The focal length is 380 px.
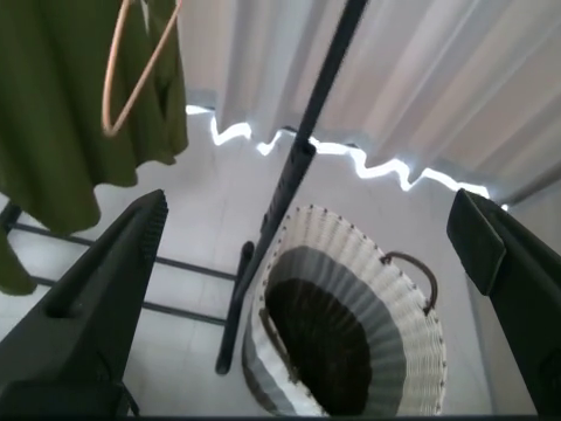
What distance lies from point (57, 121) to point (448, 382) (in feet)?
4.24

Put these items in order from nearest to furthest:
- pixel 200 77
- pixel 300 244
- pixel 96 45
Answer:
pixel 96 45 < pixel 300 244 < pixel 200 77

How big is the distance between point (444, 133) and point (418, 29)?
0.41 meters

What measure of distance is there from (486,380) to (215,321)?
920 millimetres

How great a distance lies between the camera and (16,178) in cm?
54.5

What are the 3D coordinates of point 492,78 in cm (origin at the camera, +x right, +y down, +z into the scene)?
(64.9, -40.2, 114.6)

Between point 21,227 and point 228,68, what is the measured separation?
2.655 feet

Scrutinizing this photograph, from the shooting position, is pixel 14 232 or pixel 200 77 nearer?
pixel 14 232

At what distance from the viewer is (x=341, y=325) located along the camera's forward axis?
42.11 inches

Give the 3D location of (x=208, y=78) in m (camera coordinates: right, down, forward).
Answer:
(-0.260, -0.477, 1.369)

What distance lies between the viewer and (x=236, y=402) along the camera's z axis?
1018 millimetres

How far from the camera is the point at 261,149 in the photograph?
1.47 meters

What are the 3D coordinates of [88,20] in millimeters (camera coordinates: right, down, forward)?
(-278, -275, 542)

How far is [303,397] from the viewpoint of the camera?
26.12 inches

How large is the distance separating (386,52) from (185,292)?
3.133 ft

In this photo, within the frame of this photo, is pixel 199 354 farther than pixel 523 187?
No

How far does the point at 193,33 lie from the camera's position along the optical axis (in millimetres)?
1199

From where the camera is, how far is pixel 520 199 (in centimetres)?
134.4

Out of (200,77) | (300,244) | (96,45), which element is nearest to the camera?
(96,45)

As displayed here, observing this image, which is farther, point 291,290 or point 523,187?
point 523,187

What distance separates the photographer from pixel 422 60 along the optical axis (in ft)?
3.78

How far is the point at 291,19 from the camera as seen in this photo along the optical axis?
1104 millimetres

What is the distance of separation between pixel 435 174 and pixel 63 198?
140.8cm
